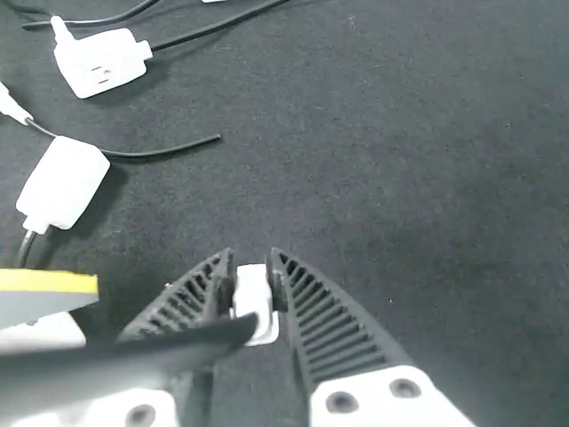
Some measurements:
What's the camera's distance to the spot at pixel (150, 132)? 25.4 centimetres
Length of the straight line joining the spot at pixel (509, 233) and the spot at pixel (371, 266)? 7.5 centimetres
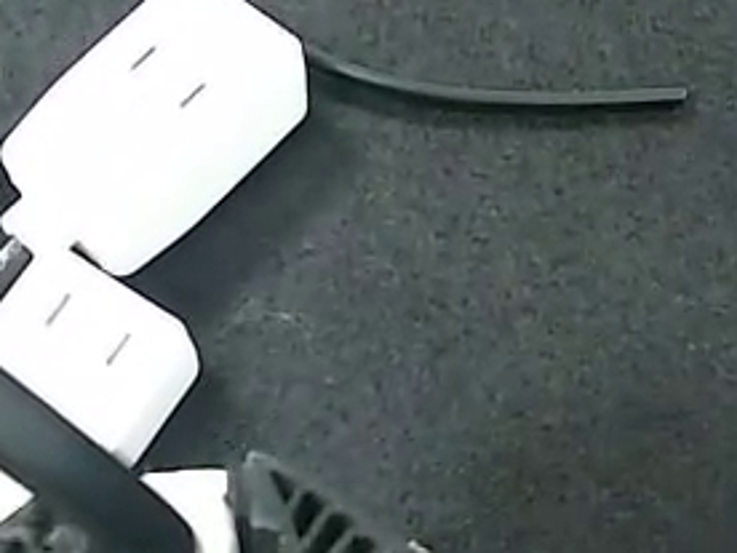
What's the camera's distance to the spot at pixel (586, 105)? 21.9 centimetres
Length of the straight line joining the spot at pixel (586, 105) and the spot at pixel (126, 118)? 8.0 centimetres
